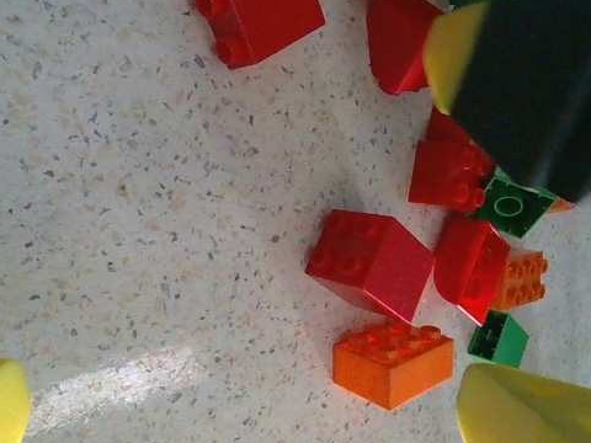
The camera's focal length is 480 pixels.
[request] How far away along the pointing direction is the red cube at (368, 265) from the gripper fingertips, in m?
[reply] 0.086 meters.
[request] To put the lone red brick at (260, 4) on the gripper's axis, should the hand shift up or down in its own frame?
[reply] Up.
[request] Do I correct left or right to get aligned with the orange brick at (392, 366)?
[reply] Right.
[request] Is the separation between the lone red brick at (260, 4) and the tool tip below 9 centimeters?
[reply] No.
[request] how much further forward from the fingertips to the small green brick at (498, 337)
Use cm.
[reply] 15.9 centimeters.
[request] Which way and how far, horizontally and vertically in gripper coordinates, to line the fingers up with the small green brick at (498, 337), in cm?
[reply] Right by 15.6 centimeters / down by 12.8 centimeters.
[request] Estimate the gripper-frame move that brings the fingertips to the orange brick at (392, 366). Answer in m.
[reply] Right by 0.062 meters / down by 0.074 meters / forward by 0.081 meters.
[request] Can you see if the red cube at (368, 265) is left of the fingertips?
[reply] No.
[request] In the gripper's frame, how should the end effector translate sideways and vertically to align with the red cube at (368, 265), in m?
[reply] Right by 0.048 meters / down by 0.028 meters.
